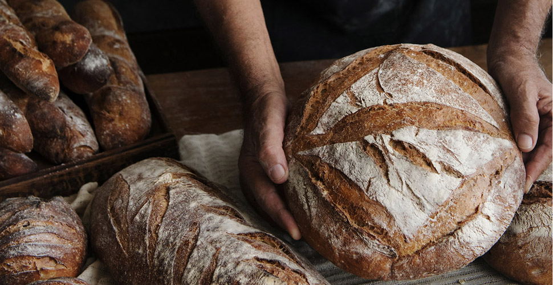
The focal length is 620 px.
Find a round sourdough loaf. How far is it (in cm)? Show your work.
Location: (402, 162)
Opposite edges: (286, 193), (510, 135)
Size in pixels = sqrt((510 - 286)**2 + (193 - 135)**2) = 231 px
True size ~ 28.0 cm
Depth = focal length * true size / size in pixels = 620 * 28.0 / 231 = 75.2 cm
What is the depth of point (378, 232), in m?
0.72
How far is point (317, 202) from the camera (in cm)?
75.7
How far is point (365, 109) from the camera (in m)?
0.77
